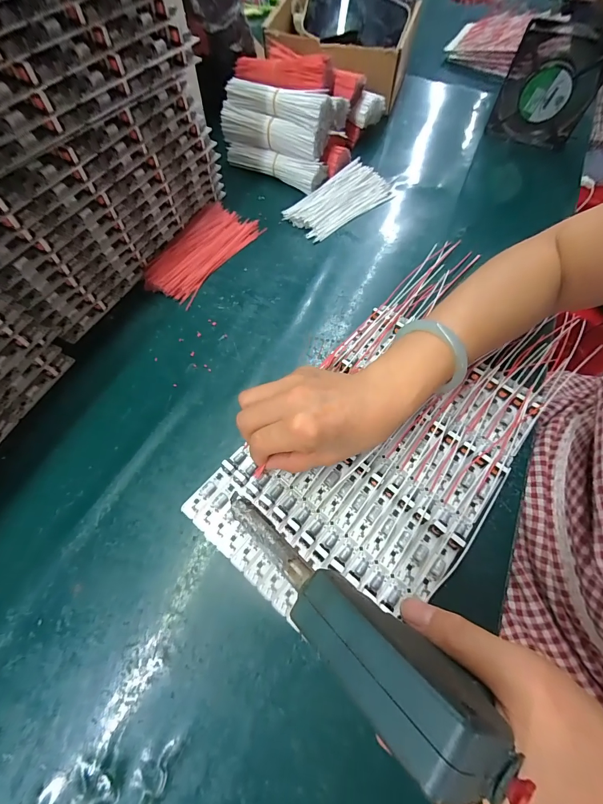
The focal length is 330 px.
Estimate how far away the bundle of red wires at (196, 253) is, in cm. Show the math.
Edges: (154, 292), (235, 212)
Actual span ≈ 14.0 cm
Apparent span = √((235 − 154)² + (292 − 212)²) = 114 px
Distance = focal length × actual span ÷ apparent span = 330 × 14.0 ÷ 114 = 40.5 cm
